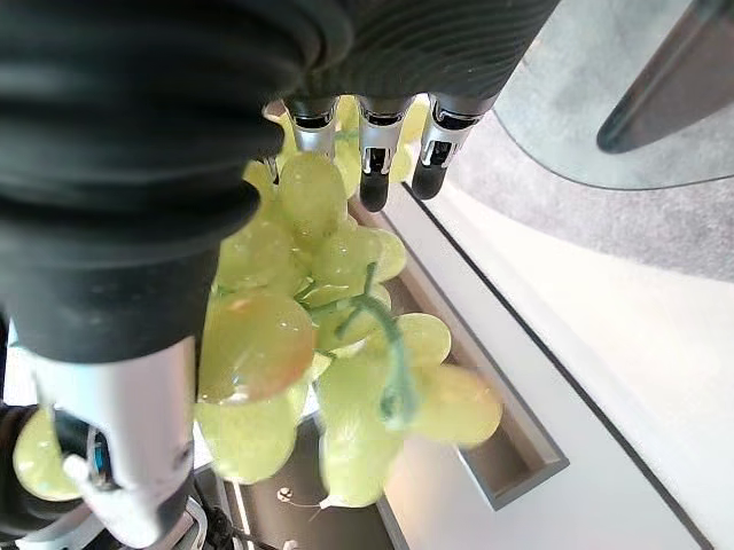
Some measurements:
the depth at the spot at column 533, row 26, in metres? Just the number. 0.079
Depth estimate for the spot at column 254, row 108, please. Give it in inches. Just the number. 2.3
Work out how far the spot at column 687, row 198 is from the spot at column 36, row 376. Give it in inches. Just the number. 44.7
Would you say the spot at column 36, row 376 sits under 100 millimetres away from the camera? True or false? true
